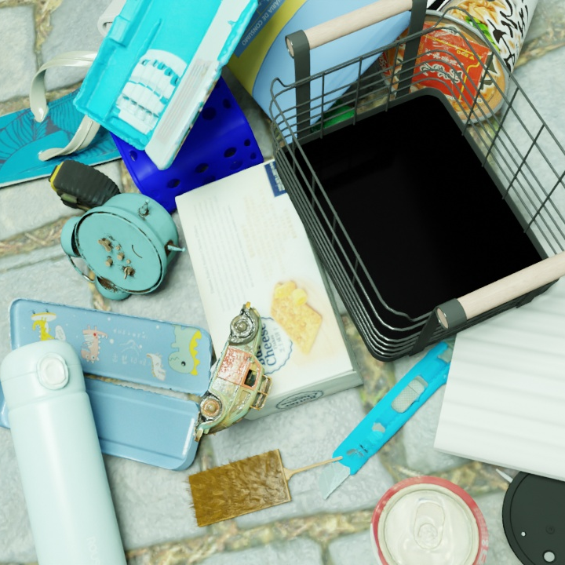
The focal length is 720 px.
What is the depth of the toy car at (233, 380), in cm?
54.6
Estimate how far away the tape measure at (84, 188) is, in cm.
69.8
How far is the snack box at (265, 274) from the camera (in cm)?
62.2
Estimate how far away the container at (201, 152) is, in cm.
67.6
